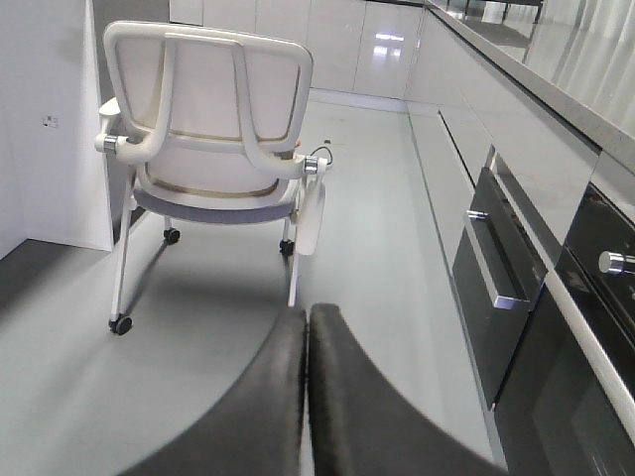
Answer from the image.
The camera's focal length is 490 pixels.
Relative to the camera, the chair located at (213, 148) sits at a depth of 1.09 m.
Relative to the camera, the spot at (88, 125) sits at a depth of 1.52 m.
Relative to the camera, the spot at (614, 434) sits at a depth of 0.66 m.
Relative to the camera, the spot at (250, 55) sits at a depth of 0.97 m.
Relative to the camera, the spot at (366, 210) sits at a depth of 2.21 m.
